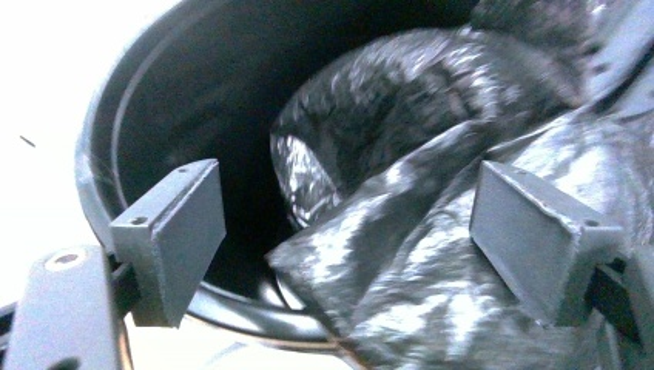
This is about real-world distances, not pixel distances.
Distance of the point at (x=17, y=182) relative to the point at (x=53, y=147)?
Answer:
About 0.19 m
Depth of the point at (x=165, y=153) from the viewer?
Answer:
About 0.22 m
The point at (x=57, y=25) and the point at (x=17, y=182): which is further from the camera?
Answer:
The point at (x=57, y=25)
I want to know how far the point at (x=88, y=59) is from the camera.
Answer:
About 1.74 m
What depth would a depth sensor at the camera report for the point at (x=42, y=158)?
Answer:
About 1.40 m
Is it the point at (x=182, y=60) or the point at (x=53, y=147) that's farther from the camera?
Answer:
The point at (x=53, y=147)
